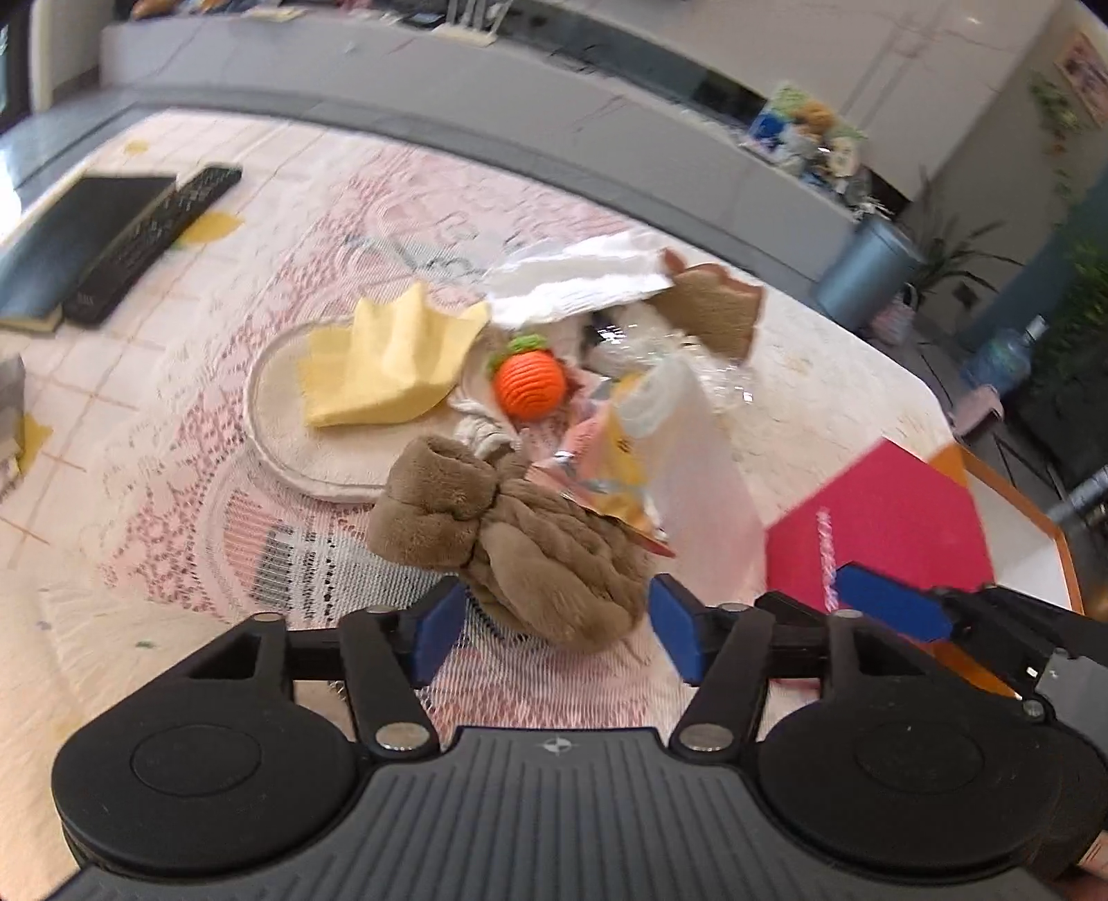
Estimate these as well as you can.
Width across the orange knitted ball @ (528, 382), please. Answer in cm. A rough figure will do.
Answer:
Approximately 4 centimeters
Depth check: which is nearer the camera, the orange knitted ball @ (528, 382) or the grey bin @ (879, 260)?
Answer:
The orange knitted ball
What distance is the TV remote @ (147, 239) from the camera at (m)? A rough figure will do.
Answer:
Approximately 0.28 meters
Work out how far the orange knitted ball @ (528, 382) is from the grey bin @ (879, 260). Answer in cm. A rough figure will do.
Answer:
Approximately 163 centimeters
